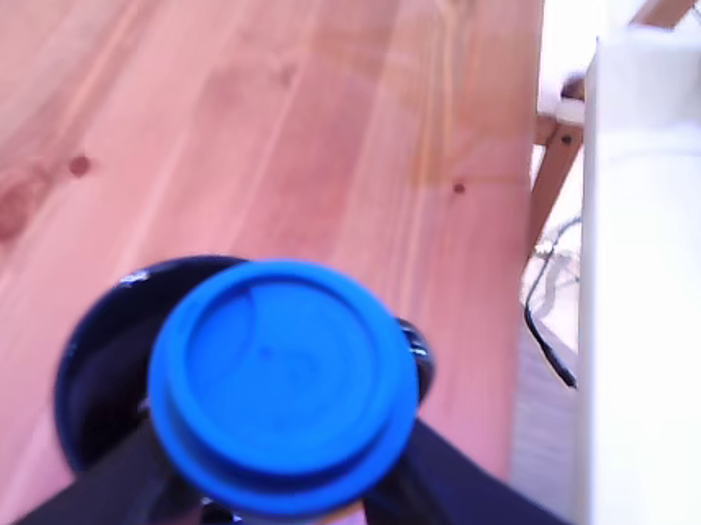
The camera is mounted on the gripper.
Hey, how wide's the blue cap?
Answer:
3.6cm
